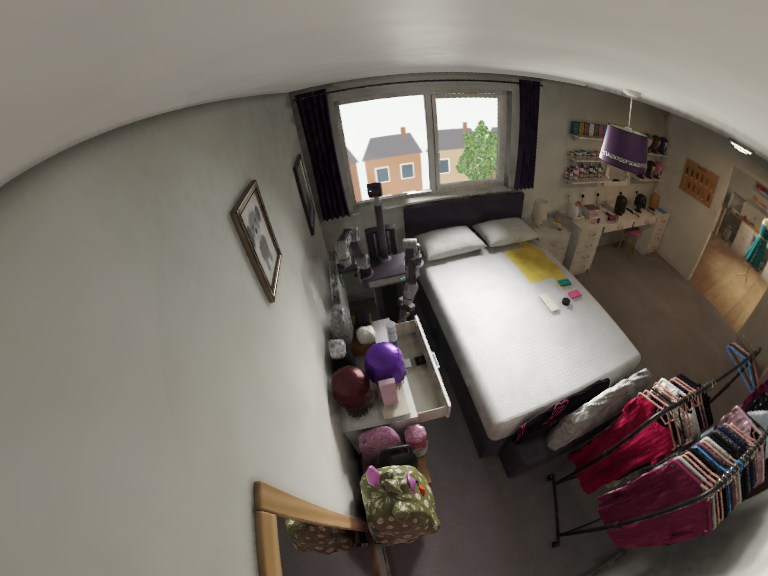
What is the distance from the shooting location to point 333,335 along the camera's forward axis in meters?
1.746

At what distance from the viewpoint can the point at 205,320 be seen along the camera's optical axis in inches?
17.48

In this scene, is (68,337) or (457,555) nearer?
(68,337)

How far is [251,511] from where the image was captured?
37.0 centimetres

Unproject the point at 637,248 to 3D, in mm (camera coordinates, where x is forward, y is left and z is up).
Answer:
(3504, -4253, 663)

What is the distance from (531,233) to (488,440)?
6.718ft

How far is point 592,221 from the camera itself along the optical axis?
2.860 meters

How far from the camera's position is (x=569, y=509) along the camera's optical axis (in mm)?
1391

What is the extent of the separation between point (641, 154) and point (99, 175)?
157.9cm

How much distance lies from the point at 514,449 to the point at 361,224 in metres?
2.377

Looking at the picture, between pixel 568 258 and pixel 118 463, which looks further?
pixel 568 258

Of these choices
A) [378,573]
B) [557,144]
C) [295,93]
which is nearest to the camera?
[378,573]

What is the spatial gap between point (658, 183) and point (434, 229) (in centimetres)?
418.2

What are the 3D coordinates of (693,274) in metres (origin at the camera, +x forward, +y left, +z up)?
(2.877, -5.271, 0.230)

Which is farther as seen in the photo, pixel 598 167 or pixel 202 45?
pixel 598 167

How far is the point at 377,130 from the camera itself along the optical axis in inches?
155.32

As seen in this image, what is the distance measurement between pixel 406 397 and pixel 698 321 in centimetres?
426.5

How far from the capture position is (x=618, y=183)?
2977mm

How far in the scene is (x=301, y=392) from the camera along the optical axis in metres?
0.928

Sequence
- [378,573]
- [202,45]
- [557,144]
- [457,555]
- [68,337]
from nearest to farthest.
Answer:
[202,45] < [68,337] < [378,573] < [457,555] < [557,144]

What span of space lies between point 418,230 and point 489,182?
3.211ft

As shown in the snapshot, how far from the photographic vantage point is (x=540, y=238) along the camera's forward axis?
286.7 centimetres

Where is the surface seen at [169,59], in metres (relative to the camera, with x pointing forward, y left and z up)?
(0.108, 0.139, 0.148)
